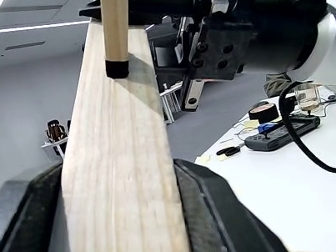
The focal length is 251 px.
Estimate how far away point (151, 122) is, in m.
0.104
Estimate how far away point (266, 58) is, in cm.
20.7
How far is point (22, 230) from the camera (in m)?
0.060
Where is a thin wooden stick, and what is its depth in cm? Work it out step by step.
Position in the image: (112, 0)
Edge pixels: (100, 15), (127, 15)
Size in the image = 127 − 100 = 27 px
Real size ≈ 1.2 cm
Depth = focal length × real size ÷ size in the image = 251 × 1.2 ÷ 27 = 11.2 cm
